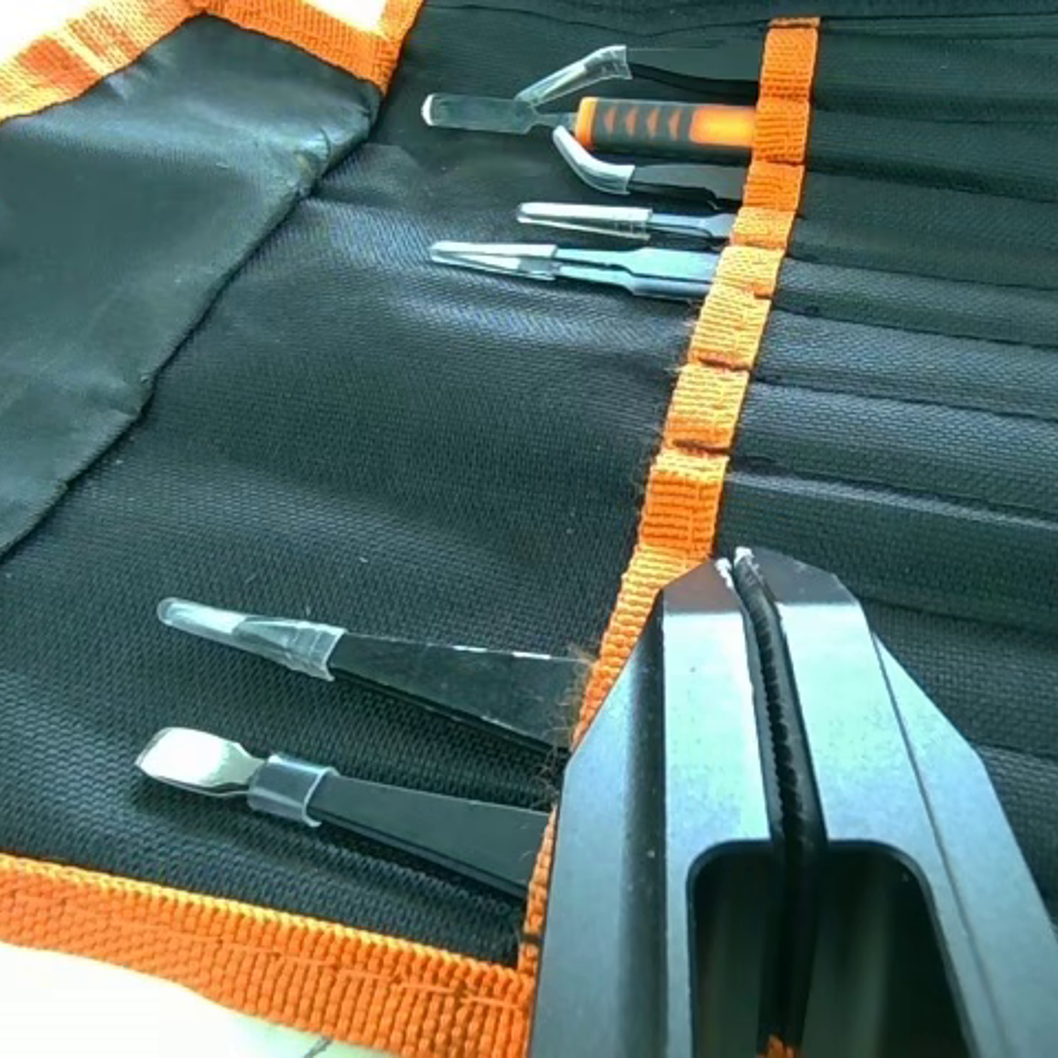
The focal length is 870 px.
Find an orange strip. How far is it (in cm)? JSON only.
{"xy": [679, 508], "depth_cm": 11.6}
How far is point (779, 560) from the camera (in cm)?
9.5
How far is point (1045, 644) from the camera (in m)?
0.107
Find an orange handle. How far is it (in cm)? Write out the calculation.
Location: (624, 126)
Endpoints: (576, 125), (752, 135)
Size in pixels = √((752 − 576)² + (135 − 125)²) = 176 px
Actual size ≈ 3.3 cm
Distance = focal length × actual size / size in pixels = 870 × 3.3 / 176 = 16.3 cm
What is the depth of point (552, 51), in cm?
17.6
